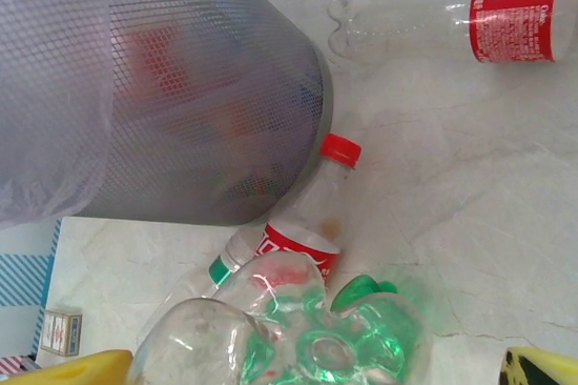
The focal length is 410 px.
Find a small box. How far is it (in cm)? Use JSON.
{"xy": [60, 331], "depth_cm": 59.1}
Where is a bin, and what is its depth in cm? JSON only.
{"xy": [171, 87], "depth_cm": 25.7}
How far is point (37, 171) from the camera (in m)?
0.223
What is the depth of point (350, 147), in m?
0.312
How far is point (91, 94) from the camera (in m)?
0.222
